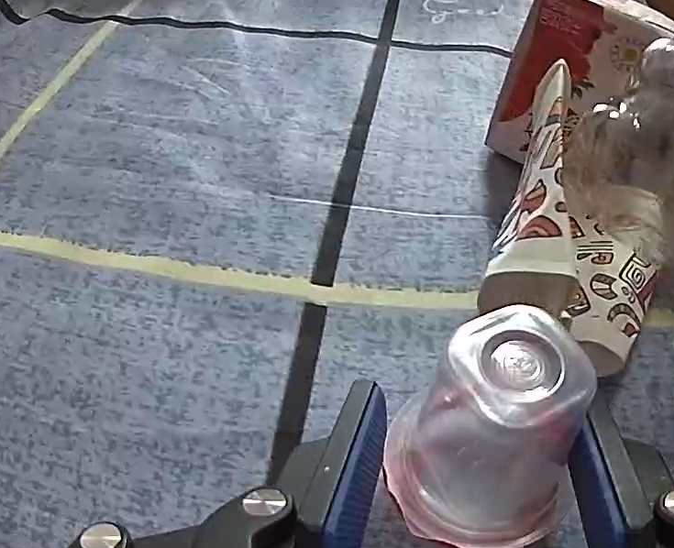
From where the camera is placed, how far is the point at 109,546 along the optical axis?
0.073 metres

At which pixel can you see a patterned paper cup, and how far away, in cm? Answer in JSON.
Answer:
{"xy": [564, 265], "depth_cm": 12.2}

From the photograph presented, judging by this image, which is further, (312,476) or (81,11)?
(81,11)

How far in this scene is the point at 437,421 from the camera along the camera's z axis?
96mm

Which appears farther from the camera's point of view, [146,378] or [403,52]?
[403,52]

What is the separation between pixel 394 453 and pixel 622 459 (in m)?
0.051

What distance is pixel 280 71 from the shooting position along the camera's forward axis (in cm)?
25.2

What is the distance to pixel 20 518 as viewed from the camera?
12.1cm

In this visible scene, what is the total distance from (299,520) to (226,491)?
0.059 meters

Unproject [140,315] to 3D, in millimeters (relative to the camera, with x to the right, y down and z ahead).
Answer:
(-60, 13, 164)

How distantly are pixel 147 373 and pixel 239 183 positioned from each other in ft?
0.261

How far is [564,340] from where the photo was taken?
0.093 m

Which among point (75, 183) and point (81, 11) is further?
point (81, 11)

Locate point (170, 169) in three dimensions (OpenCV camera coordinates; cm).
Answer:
(-6.4, -3.8, 20.5)

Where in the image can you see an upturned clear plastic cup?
(494, 431)

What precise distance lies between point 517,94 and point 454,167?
3.7cm

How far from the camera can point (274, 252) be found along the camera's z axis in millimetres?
182

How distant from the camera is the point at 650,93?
4.84 inches

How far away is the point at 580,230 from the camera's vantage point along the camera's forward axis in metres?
0.142
